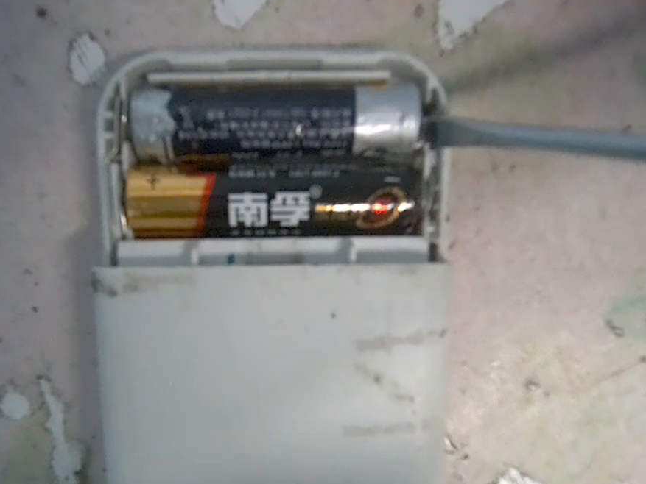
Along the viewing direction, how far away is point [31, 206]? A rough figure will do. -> Looks like 3 in.
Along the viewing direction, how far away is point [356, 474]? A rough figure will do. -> Looks like 3 in.
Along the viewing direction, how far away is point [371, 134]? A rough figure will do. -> Looks like 3 in.
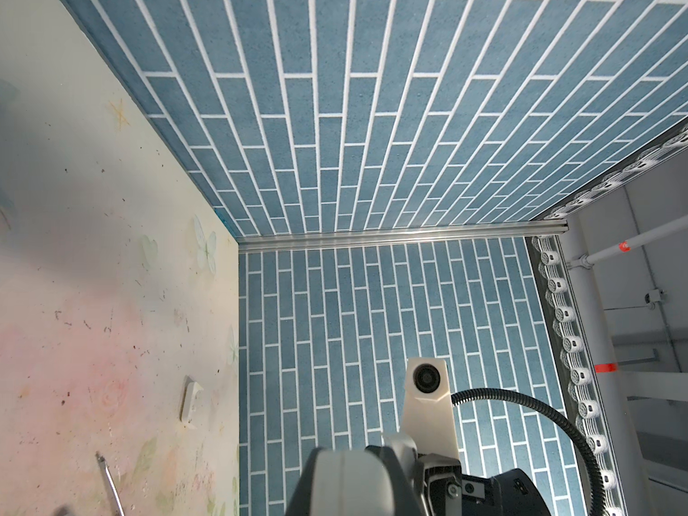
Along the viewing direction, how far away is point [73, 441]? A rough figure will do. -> Looks like 9 in.
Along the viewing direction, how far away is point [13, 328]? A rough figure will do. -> Looks like 8 in.
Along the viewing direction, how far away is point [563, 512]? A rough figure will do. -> Looks like 27 in.
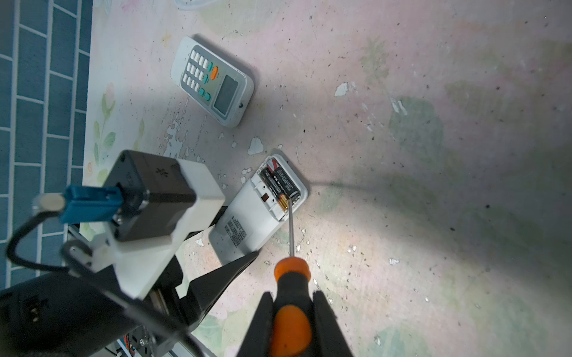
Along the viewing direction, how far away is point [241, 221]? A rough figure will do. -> Looks like 9 in.
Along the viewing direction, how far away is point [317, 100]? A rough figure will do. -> Looks like 7 in.
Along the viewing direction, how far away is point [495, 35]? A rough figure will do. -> Looks like 5 in.
